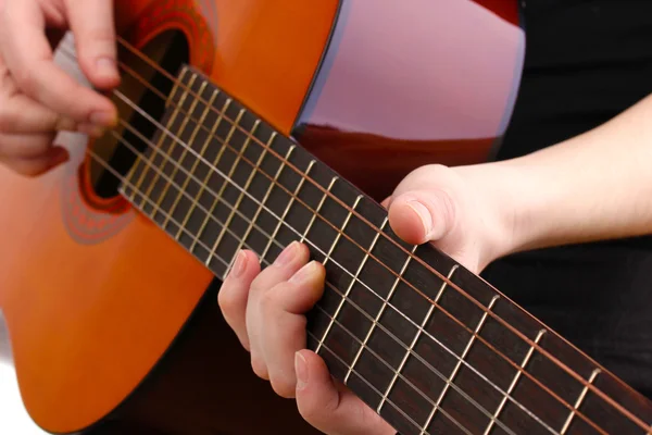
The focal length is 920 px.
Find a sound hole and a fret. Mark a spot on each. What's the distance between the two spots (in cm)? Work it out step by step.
Sound hole: at (145, 100), depth ≈ 43.0 cm
Fret: at (222, 187), depth ≈ 36.0 cm
Offset in the image plane ≈ 6.1 cm
Depth offset = 43.0 - 36.0 = 7.0 cm
Straight-line distance = sqrt(offset in the image plane^2 + depth offset^2) = sqrt(6.1^2 + 7.0^2) = 9.3 cm
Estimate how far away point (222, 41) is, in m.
0.393
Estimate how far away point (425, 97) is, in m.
0.377
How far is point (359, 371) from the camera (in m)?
0.298
